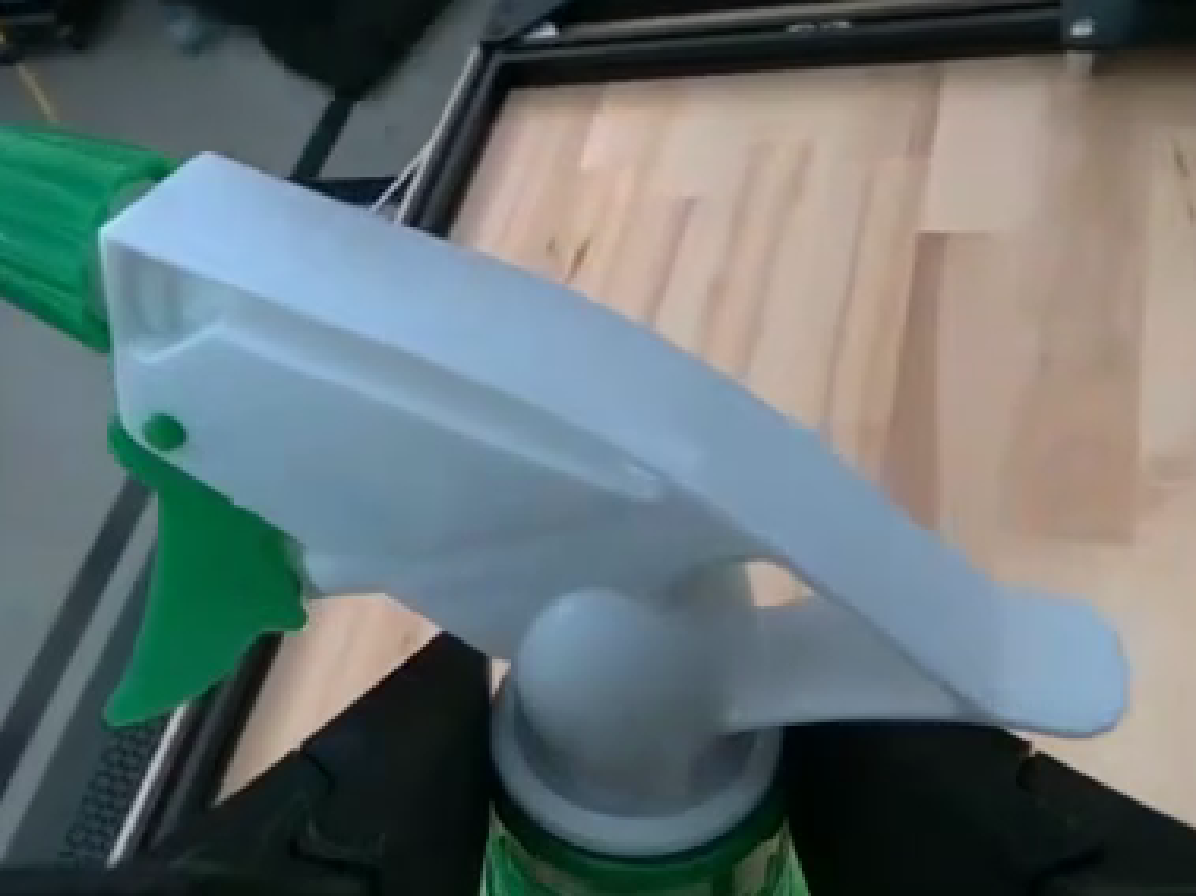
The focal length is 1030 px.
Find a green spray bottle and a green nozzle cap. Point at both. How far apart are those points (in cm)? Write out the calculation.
Green spray bottle: at (405, 430), depth ≈ 7.1 cm
Green nozzle cap: at (36, 181), depth ≈ 7.4 cm
Difference across the image ≈ 3.3 cm
Depth difference = 7.4 - 7.1 = 0.3 cm
Straight-line distance = √(difference across the image² + depth difference²) = √(3.3² + 0.3²) = 3.3 cm
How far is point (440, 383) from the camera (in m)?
0.069
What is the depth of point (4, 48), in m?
2.706
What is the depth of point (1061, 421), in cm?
40.4
